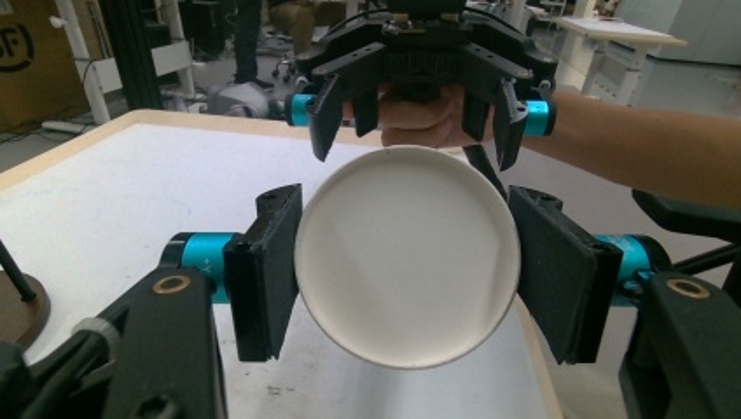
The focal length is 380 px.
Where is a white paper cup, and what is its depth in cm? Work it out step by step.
Position in the image: (408, 243)
Edges: (296, 257), (519, 257)
Apparent size = 519 - 296 = 223 px
Physical size ≈ 5.0 cm
Distance from the camera = focal length × physical size / apparent size = 380 × 5.0 / 223 = 8.5 cm
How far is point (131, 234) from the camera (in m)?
0.34
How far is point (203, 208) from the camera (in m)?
0.38
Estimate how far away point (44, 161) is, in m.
0.48
